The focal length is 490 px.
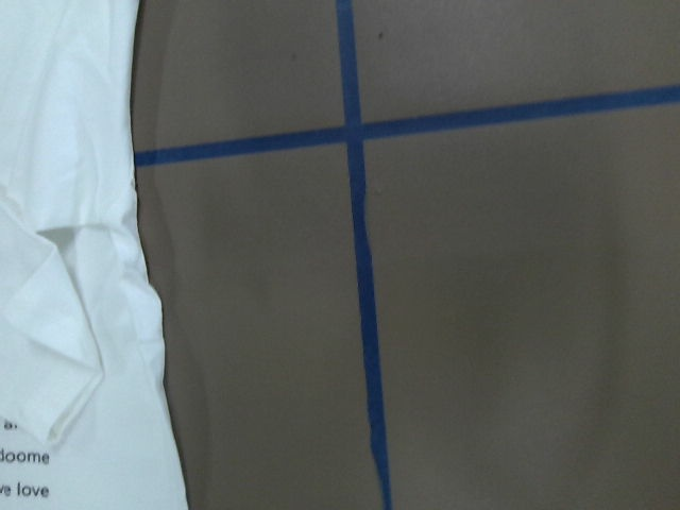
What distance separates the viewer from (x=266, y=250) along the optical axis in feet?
0.996

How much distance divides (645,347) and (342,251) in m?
0.176

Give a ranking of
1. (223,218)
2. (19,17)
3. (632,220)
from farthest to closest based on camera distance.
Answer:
(19,17) → (223,218) → (632,220)

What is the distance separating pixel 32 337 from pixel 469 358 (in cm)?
28.2

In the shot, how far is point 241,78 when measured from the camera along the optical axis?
0.307 meters

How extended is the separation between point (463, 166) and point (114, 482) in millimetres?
296

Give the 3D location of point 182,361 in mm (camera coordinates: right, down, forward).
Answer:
(-101, 69, 312)

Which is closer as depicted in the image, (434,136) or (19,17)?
(434,136)

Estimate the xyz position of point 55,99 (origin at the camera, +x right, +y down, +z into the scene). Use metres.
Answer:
(-0.191, -0.103, 0.328)

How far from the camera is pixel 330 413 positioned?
0.296m

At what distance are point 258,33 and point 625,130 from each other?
222 mm

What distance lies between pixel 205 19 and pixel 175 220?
129 millimetres

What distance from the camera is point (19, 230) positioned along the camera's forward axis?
330 millimetres

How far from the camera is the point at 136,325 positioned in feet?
1.031

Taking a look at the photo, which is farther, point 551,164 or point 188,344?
point 188,344

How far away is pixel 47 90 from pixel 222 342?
0.681 feet

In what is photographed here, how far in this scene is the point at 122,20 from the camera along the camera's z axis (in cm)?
31.5

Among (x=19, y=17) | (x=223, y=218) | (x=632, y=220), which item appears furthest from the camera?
(x=19, y=17)

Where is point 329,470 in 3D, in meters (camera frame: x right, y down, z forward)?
(-0.007, 0.130, 0.295)

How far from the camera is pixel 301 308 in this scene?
0.299 m

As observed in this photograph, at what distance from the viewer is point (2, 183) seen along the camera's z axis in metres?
0.333

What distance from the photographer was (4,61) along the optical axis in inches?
13.22
